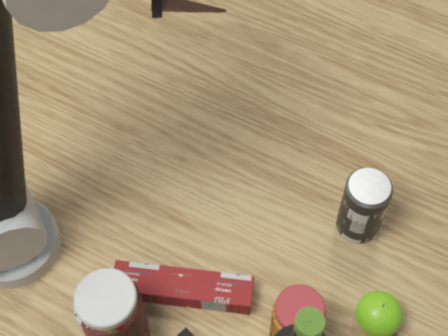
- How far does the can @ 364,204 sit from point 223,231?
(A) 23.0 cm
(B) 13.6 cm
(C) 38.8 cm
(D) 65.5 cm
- A
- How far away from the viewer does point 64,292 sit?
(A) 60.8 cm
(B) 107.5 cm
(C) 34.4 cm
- B
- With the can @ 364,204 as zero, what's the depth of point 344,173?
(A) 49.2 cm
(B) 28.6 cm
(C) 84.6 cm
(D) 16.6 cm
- D
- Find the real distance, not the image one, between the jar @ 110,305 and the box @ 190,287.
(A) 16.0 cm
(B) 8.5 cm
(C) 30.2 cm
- A
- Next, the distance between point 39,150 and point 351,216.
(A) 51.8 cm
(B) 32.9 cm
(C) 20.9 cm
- A
